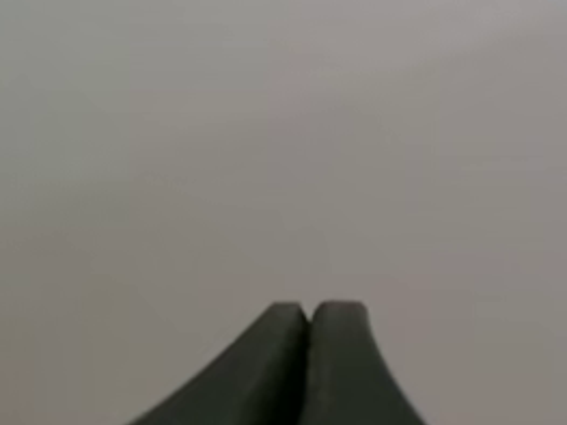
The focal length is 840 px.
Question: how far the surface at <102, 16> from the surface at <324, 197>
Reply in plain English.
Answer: The Euclidean distance from the surface at <102, 16> to the surface at <324, 197> measures 6.2 in.

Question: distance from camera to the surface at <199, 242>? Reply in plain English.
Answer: The surface at <199, 242> sits 19.4 in from the camera.

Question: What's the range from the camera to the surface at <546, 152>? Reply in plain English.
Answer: The camera is separated from the surface at <546, 152> by 18.1 in.

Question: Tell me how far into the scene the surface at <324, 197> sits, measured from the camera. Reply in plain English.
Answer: The distance from the camera to the surface at <324, 197> is 18.9 in.

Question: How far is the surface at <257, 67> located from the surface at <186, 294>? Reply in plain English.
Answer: The vector from the surface at <257, 67> to the surface at <186, 294> has a length of 5.4 in.

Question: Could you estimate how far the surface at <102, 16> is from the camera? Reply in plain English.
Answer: The z-distance from the camera to the surface at <102, 16> is 18.3 in.

